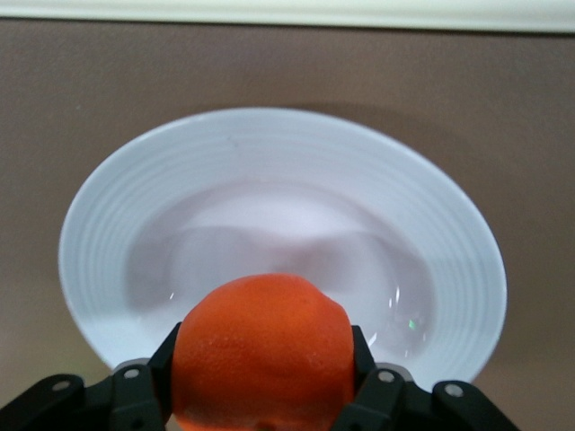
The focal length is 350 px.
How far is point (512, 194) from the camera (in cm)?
15.9
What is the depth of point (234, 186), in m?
0.150
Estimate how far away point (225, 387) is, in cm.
11.1
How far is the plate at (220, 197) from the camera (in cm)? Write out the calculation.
True size: about 19.3 cm
Edges: (63, 228), (501, 259)
Size in pixels = sqrt((501 - 63)^2 + (259 - 228)^2) = 439 px
Depth = focal length * true size / size in pixels = 350 * 19.3 / 439 = 15.4 cm
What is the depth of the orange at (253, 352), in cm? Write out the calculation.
True size: about 6.2 cm
Edges: (173, 352), (352, 352)
Size in pixels = 352 - 173 = 179 px
Depth = focal length * true size / size in pixels = 350 * 6.2 / 179 = 12.1 cm
